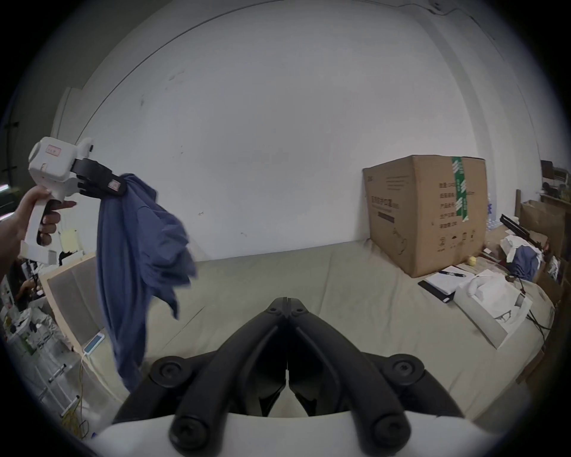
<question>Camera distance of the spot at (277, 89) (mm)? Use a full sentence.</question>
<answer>From where the picture was taken, the spot at (277, 89) is about 973 millimeters away.</answer>
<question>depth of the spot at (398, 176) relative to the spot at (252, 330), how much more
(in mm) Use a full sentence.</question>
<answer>Along the viewing axis, the spot at (398, 176) lies beyond the spot at (252, 330) by 533 millimeters.</answer>
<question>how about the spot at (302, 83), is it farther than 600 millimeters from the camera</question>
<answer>Yes.</answer>
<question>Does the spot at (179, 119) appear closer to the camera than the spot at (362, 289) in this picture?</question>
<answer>No.</answer>
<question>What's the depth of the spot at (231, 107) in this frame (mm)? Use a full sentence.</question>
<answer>The distance between the lens and the spot at (231, 107) is 1036 millimeters.</answer>
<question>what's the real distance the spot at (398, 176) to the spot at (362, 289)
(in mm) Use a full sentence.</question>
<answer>From the spot at (398, 176) to the spot at (362, 289) it is 499 millimeters.</answer>
